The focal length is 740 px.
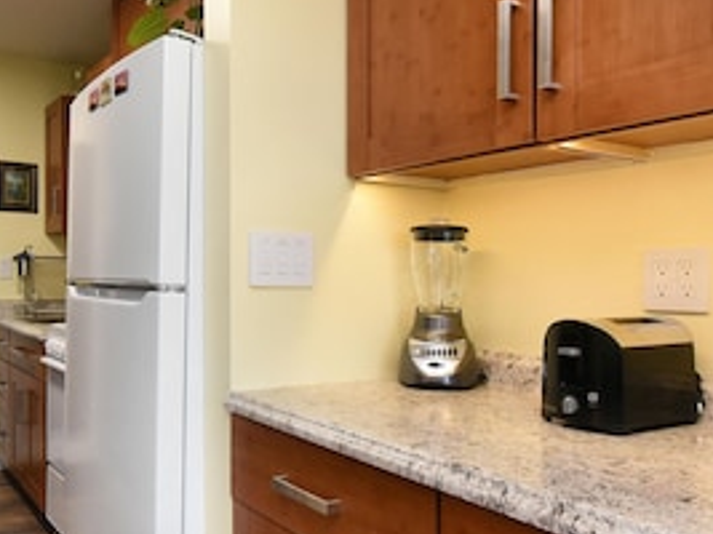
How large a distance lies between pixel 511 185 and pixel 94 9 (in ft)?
8.74

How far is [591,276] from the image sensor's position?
5.14 feet

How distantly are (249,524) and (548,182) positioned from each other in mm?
964

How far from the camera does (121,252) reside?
1682 millimetres

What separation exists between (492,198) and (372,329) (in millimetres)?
416

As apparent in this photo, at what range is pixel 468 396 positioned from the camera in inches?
62.0

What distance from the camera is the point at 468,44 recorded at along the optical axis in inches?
57.1

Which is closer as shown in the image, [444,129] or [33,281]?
[444,129]

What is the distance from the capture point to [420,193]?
186cm

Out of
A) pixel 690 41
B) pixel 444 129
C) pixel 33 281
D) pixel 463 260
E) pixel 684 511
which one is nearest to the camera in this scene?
pixel 684 511

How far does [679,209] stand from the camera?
1.43 meters

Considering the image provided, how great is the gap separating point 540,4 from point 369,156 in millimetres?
502

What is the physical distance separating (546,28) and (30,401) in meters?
2.80

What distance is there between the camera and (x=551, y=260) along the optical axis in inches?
64.9

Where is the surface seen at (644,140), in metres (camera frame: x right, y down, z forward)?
(0.51, -0.22, 1.38)

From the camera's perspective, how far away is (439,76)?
4.94ft

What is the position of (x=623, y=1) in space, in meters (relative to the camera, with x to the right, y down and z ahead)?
(0.40, -0.40, 1.19)

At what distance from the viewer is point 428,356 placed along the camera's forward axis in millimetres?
1638

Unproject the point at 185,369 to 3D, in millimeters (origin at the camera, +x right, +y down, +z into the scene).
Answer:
(-371, 223, 1551)

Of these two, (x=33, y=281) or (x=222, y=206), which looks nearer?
(x=222, y=206)

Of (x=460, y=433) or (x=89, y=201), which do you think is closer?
(x=460, y=433)

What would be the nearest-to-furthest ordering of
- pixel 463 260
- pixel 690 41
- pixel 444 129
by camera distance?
pixel 690 41 < pixel 444 129 < pixel 463 260

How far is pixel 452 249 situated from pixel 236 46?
69cm
